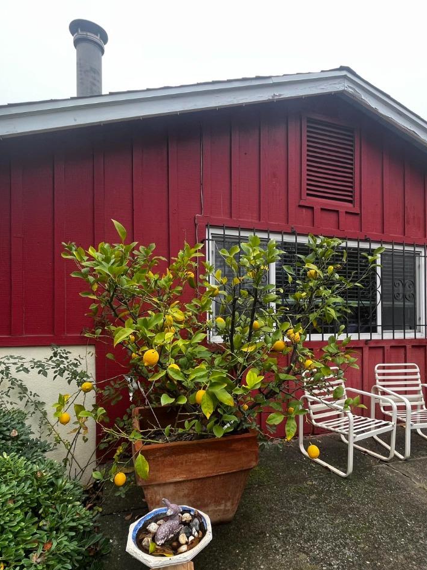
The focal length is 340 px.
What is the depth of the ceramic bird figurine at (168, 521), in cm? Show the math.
Edge pixels: (167, 499), (157, 545)
Actual span: about 20.3 cm
Apparent span = sqrt((167 - 157)^2 + (545 - 499)^2) = 47 px
Distance from the camera = focal length * actual span / apparent span = 340 * 20.3 / 47 = 146.9 cm
